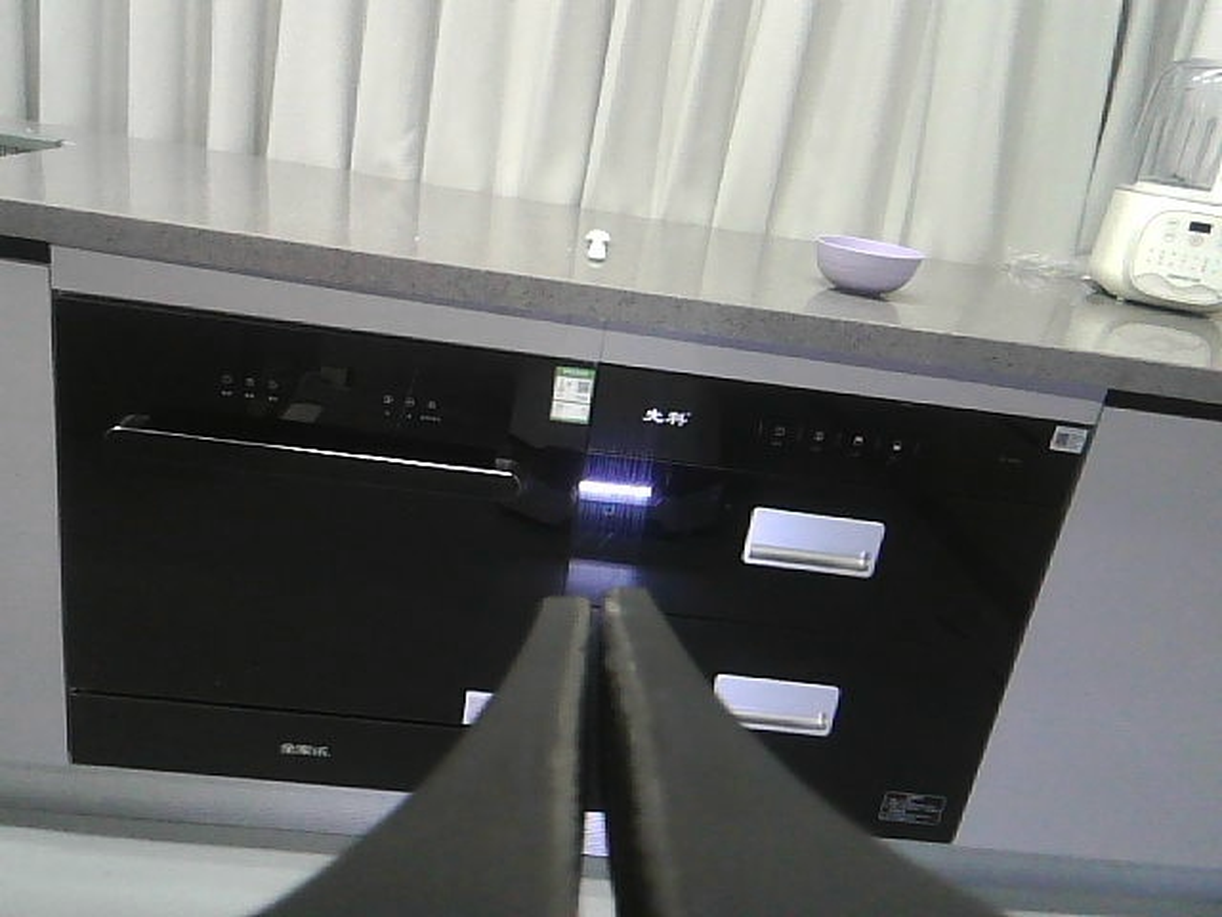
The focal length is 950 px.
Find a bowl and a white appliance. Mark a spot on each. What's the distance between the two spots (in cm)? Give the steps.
Bowl: pixel (863, 266), depth ≈ 114.6 cm
White appliance: pixel (1156, 253), depth ≈ 141.6 cm
Gap across the image ≈ 51.0 cm
Depth gap = 141.6 - 114.6 = 27.0 cm
Straight-line distance = √(gap across the image² + depth gap²) = √(51.0² + 27.0²) = 57.7 cm
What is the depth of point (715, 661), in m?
1.20
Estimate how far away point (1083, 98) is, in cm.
159.0
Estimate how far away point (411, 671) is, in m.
1.18
